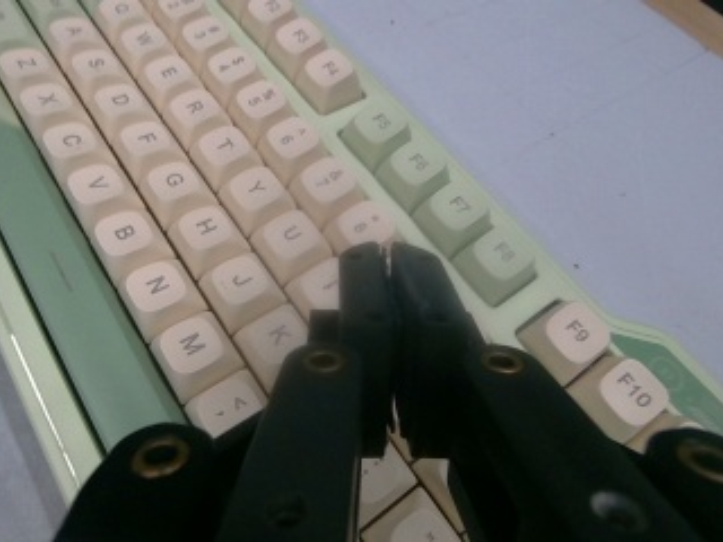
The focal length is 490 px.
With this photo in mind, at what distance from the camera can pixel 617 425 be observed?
0.12 metres

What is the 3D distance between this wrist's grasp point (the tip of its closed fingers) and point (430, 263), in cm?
1.9

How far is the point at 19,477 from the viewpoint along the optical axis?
0.398 ft

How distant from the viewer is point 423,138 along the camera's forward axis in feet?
0.53

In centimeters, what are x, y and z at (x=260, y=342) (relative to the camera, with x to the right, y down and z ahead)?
(-2.5, 1.8, 12.1)

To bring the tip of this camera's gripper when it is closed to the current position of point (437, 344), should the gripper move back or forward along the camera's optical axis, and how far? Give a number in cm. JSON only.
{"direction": "back", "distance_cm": 3.5}

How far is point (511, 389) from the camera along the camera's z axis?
0.07 metres

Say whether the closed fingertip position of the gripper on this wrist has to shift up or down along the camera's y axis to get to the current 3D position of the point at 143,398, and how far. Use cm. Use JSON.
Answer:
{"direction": "down", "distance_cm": 2.3}

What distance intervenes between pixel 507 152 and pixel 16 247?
0.610 ft

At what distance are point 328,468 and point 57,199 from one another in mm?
122

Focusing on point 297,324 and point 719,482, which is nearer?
point 719,482

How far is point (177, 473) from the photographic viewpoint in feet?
0.18

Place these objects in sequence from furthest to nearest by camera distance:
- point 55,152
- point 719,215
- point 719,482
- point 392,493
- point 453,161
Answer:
1. point 719,215
2. point 453,161
3. point 55,152
4. point 392,493
5. point 719,482

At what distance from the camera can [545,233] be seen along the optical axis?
19.8 centimetres

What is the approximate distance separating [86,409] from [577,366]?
4.75 inches

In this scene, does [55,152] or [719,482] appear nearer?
[719,482]

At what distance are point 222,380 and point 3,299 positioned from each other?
0.06 meters

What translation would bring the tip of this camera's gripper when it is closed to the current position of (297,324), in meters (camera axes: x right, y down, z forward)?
(-0.021, 0.007, 0.013)

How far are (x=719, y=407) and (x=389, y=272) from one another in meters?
0.10

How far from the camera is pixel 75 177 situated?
0.442ft

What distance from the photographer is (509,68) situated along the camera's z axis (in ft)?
0.82

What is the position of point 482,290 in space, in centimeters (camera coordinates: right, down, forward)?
(3.4, 0.5, 14.0)

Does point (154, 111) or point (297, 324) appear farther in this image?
point (154, 111)

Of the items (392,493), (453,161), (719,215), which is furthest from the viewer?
(719,215)

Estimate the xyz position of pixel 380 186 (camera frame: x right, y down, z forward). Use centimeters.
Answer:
(0.6, -2.7, 15.5)

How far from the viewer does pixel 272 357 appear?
0.12 metres

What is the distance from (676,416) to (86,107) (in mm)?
191
